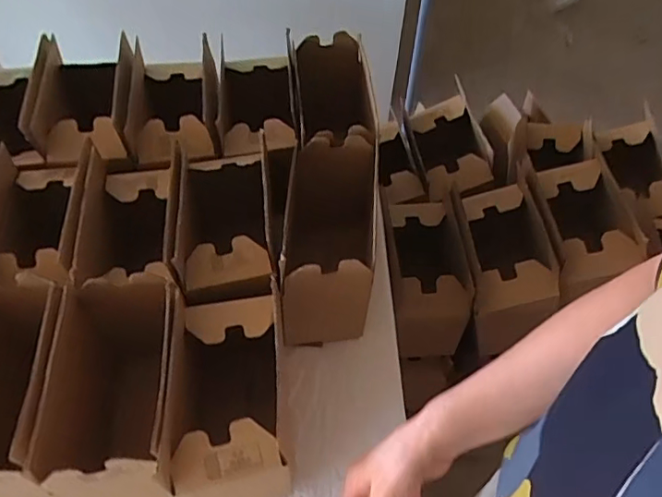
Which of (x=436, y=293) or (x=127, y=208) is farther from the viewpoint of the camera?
(x=436, y=293)

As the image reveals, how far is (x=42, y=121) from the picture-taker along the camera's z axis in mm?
708

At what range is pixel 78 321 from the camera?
1.870ft

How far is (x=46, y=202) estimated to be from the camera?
2.226 feet

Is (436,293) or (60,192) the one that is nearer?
(60,192)

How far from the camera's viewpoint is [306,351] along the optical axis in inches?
27.86

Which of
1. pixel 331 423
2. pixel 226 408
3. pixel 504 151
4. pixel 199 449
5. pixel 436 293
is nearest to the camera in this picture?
pixel 199 449

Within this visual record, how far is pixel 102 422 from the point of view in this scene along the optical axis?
24.97 inches

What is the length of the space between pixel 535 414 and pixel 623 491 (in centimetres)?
17.1

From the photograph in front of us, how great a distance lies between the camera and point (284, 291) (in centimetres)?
60.2

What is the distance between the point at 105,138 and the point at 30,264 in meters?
0.205

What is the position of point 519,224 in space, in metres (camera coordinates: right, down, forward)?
(0.309, -0.038, 0.885)

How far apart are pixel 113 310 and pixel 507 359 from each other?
0.412 meters

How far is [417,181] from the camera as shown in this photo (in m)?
1.018

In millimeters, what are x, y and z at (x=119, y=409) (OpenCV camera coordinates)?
(-253, 194, 643)

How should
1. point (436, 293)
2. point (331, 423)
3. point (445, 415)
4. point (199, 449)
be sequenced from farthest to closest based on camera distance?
point (436, 293), point (331, 423), point (199, 449), point (445, 415)

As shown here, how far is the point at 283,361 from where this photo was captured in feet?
2.289

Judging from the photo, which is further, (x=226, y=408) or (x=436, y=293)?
(x=436, y=293)

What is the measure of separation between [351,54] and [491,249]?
37.6 cm

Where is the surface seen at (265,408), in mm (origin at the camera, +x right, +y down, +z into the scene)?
(-72, 176, 583)

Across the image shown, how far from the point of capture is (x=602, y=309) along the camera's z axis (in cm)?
40.0

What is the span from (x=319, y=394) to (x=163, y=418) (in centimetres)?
24.3

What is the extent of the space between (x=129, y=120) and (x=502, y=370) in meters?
0.565
